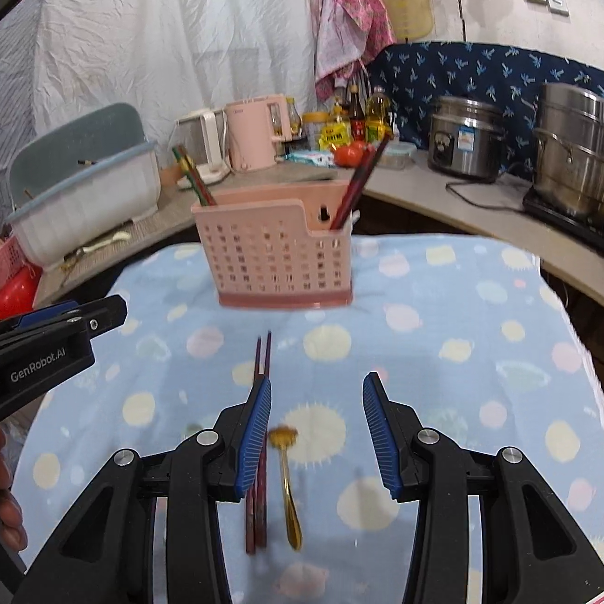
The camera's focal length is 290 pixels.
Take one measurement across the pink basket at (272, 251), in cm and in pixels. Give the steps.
Physical span ≈ 16.0 cm
Edges: (269, 185), (278, 308)
Span in the image = sqrt((278 - 269)^2 + (308 - 185)^2) = 123 px
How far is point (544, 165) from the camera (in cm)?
46.5
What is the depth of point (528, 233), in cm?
47.7
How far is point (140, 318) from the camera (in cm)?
38.8
